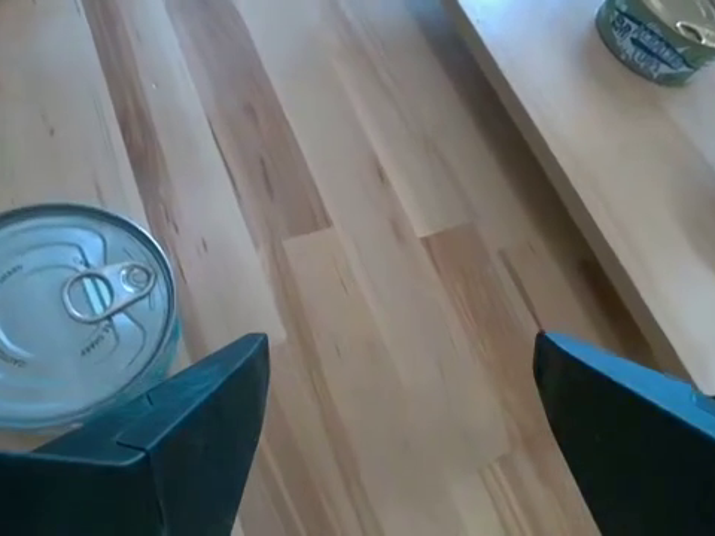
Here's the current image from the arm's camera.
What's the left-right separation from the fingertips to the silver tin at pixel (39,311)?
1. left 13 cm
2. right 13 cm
1
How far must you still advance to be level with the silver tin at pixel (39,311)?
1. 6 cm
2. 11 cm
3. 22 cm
1
